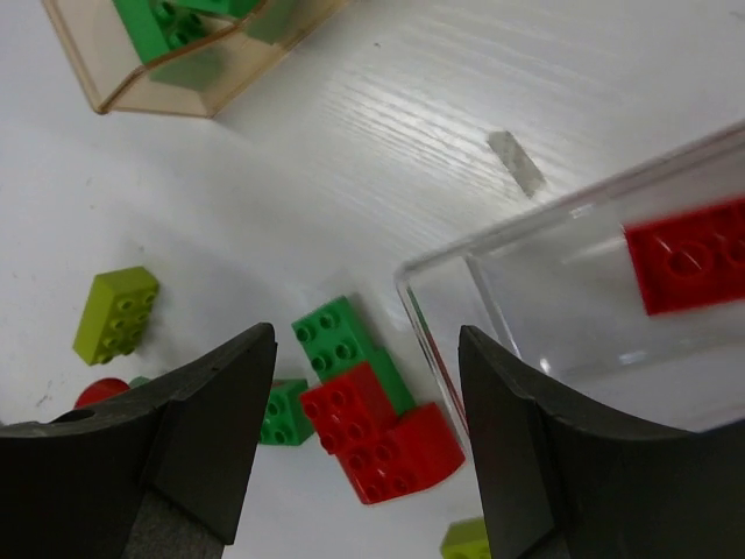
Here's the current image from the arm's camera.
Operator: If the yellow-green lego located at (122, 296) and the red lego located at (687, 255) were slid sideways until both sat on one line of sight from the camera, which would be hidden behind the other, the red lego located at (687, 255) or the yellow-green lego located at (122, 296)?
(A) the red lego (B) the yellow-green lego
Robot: (B) the yellow-green lego
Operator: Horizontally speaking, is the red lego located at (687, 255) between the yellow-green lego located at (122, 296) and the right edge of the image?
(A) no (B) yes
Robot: (B) yes
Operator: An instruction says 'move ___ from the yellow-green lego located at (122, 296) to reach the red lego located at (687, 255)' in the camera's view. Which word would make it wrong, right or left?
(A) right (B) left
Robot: (B) left
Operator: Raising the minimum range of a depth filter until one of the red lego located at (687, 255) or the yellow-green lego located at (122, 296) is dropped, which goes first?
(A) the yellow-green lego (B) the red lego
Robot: (B) the red lego
